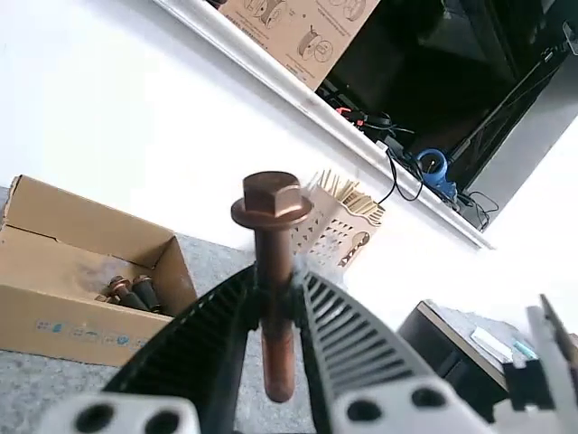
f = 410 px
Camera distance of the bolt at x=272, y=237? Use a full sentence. Relative to the camera, the bolt at x=272, y=237 sits at a depth of 11.2 centimetres.
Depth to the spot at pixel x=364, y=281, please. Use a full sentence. Measured from the camera, the spot at pixel x=364, y=281 is 101.1 centimetres away.
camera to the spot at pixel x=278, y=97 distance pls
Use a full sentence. From the viewpoint of this photo, the spot at pixel x=278, y=97 is 56.6 centimetres away.
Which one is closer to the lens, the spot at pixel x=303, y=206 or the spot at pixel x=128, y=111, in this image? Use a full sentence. Comparing the spot at pixel x=303, y=206 with the spot at pixel x=128, y=111, the nearer to the camera is the spot at pixel x=303, y=206.
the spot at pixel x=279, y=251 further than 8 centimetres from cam Yes.
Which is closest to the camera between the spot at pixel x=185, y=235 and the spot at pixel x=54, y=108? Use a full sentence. Between the spot at pixel x=185, y=235 and the spot at pixel x=54, y=108, the lens is nearest to the spot at pixel x=54, y=108.
